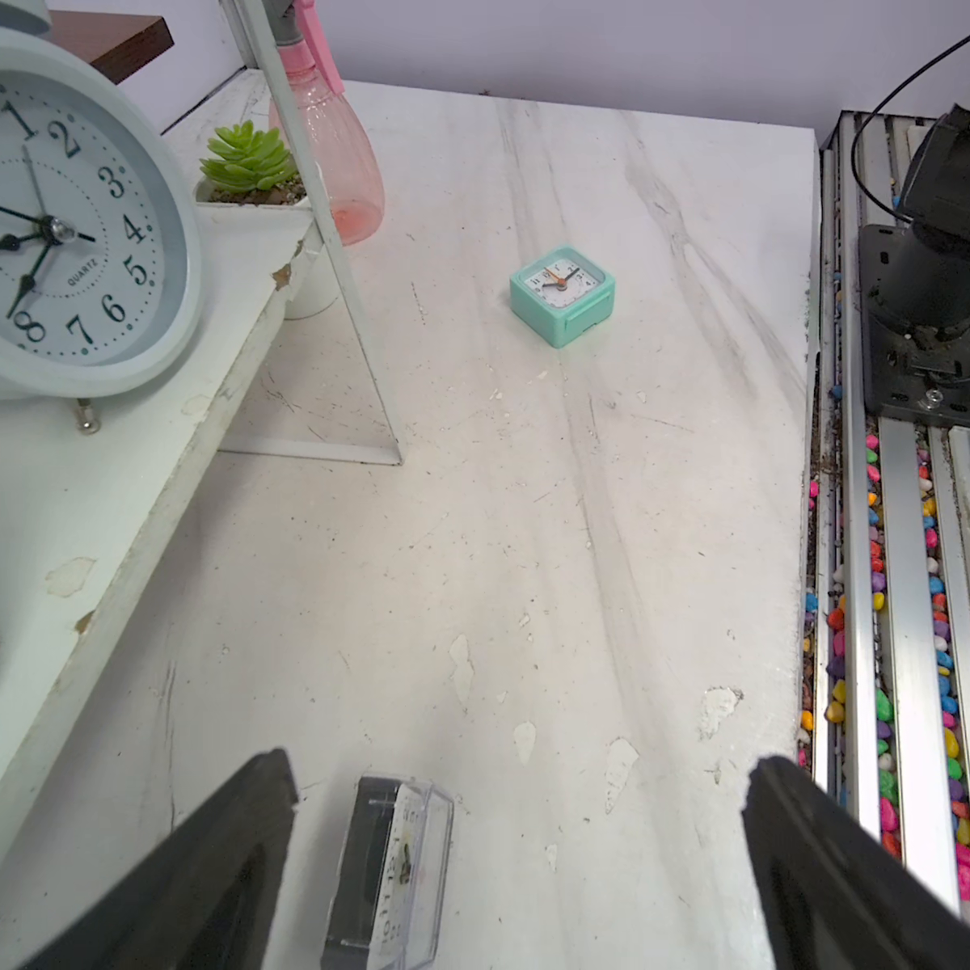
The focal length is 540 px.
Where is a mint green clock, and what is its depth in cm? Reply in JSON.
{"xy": [563, 291], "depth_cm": 41.4}
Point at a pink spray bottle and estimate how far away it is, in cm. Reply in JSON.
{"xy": [342, 149], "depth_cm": 45.6}
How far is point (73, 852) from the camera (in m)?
0.25
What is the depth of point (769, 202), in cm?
51.3
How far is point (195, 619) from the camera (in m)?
0.31
